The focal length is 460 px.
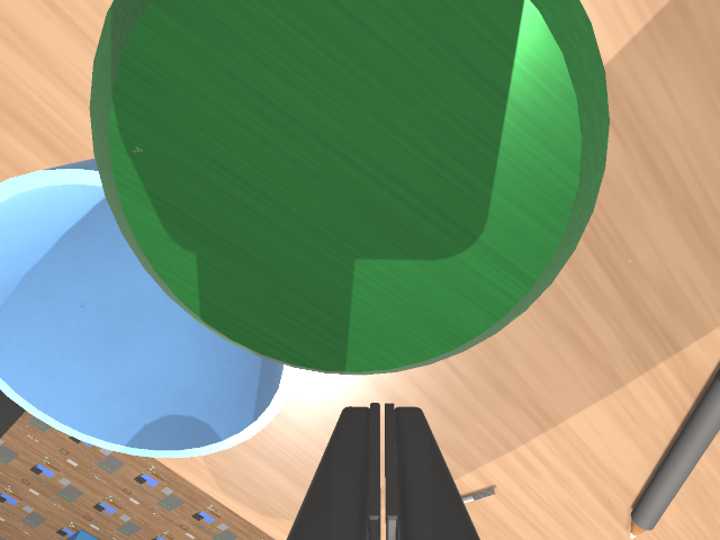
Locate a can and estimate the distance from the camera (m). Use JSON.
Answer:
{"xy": [351, 165], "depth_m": 0.043}

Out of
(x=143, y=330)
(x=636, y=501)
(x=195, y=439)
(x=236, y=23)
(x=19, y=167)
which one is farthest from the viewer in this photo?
(x=636, y=501)

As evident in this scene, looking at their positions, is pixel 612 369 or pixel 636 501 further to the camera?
pixel 636 501

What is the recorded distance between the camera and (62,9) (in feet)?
0.519

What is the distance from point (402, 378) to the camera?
230 mm

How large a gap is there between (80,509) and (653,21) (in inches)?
84.33

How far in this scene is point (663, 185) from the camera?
0.177 m

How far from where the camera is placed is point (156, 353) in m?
0.149

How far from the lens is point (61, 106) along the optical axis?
0.174 meters

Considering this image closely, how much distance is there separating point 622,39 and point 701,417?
0.181 metres

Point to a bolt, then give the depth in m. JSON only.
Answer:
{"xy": [478, 496], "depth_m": 0.266}

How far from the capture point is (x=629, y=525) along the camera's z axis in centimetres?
27.7

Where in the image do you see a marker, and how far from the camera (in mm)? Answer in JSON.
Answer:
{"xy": [678, 460], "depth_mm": 234}

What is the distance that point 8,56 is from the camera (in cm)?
16.6

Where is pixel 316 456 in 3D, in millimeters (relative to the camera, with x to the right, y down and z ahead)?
(-25, 107, 261)

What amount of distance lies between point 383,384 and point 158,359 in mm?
119

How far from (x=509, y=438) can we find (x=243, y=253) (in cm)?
23.8

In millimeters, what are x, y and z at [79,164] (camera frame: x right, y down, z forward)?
(-57, -21, 92)

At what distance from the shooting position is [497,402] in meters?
0.235

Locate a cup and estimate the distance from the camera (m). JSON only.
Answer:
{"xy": [114, 333], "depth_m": 0.145}

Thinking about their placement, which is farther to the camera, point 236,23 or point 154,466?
point 154,466
